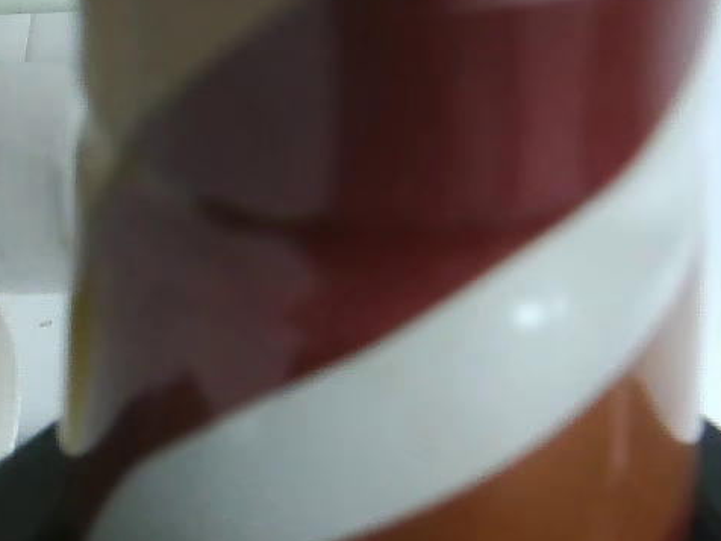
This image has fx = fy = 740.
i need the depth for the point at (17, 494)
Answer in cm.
approximately 7.8 cm
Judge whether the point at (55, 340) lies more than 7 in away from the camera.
yes
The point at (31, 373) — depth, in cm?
approximately 37.3 cm
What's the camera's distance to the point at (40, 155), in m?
approximately 0.106 m
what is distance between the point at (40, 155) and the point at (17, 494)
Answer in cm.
approximately 4.9 cm
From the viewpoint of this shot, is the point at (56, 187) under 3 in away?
no
